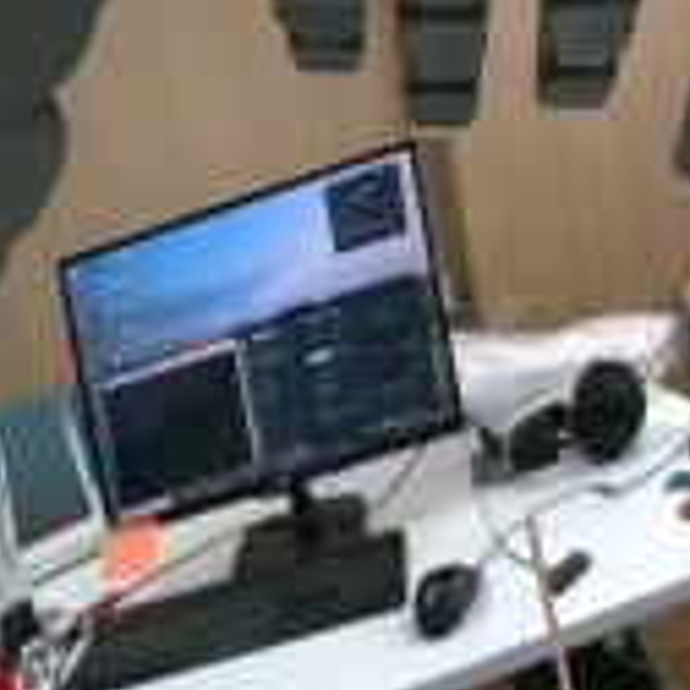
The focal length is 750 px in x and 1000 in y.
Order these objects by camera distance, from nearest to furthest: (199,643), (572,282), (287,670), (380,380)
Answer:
(287,670) < (199,643) < (380,380) < (572,282)

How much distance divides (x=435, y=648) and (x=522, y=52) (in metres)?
2.140

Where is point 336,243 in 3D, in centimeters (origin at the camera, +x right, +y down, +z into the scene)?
(-1.0, -10.9, 108.9)

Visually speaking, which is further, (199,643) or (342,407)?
(342,407)

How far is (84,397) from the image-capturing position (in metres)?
1.131

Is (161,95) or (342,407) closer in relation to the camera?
(342,407)

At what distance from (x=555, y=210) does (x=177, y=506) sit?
1901mm

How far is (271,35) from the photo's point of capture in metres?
2.745

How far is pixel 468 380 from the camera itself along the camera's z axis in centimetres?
113.8

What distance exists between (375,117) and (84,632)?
6.588ft

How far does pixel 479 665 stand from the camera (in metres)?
0.746

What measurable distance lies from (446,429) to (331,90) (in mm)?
1882

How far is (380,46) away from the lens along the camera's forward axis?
2.765 meters

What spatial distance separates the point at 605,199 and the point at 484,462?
5.632ft

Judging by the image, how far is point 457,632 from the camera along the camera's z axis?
2.621 ft

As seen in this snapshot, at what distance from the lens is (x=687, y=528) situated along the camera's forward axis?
0.832 metres

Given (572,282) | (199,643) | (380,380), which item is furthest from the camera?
(572,282)

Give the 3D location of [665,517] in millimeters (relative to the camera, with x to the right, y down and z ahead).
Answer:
(382, 155, 867)

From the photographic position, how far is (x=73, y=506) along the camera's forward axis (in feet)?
8.133

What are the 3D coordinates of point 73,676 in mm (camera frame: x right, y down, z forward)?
(-341, 315, 954)

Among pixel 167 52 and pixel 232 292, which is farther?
pixel 167 52

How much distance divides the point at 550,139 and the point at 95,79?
1613 millimetres

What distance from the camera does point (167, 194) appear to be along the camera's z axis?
2.767 metres
